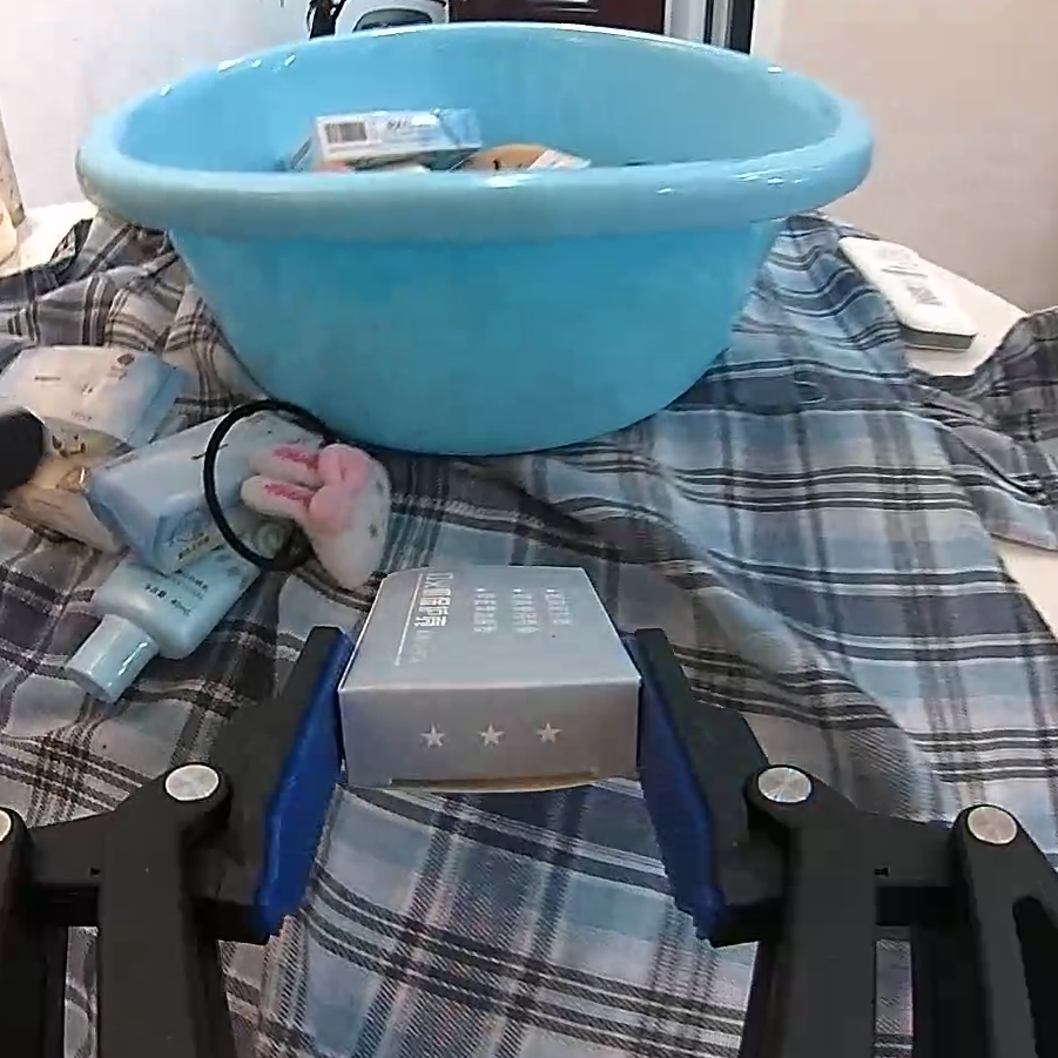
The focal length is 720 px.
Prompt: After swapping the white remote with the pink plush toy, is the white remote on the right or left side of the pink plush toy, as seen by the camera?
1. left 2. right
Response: 1

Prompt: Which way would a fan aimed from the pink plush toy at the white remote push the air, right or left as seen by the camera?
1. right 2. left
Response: 1

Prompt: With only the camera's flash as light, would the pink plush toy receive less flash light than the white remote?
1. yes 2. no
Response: 2

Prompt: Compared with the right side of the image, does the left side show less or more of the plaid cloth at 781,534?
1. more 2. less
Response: 2

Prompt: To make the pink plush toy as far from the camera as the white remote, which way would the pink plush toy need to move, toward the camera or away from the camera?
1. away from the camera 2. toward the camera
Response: 1

